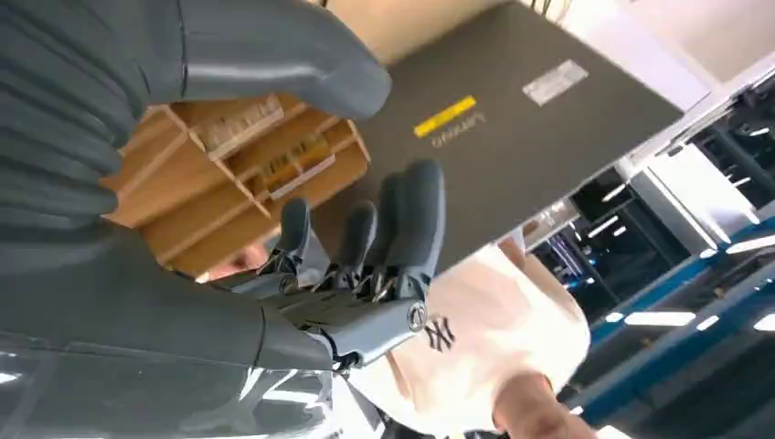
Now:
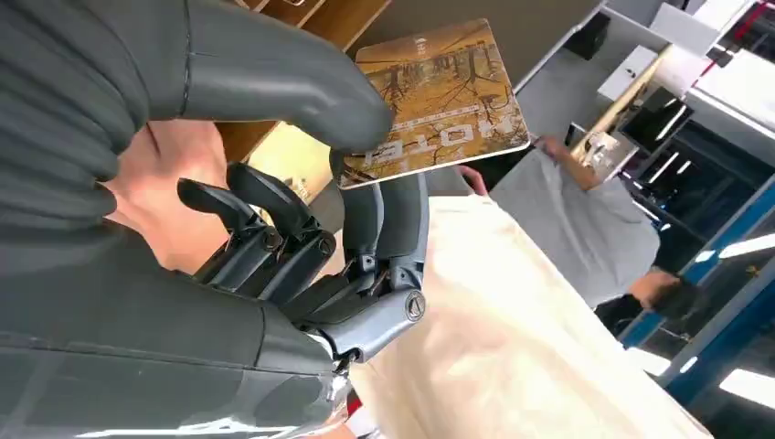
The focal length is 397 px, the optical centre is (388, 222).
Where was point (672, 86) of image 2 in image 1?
[620, 168]
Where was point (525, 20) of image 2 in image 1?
[459, 217]
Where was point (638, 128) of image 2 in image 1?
[586, 195]
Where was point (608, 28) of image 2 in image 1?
hidden
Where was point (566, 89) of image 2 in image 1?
hidden
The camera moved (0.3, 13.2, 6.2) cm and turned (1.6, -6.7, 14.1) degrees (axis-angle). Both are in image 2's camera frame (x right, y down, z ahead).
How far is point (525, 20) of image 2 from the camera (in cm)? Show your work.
In image 1: (459, 217)
Lens distortion: small
With the camera's turn undone = (459, 217) rotated by (-1.6, 6.7, -14.1) degrees = (506, 205)
Shift in y = 205 − 20 = 185 px
Pixels from centre = 205 − 222 = -17 px
Depth = (focal length × move down − pixels from centre × move ahead) / shift = (397 × 13.2 − (-17) × 6.2) / 185 = (5240.4 − (-105.4)) / 185 = 5345.8 / 185 = 28.9 cm
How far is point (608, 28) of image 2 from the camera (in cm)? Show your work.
In image 1: hidden, so can't triangulate
Depth by eye ≈ 247.8 cm
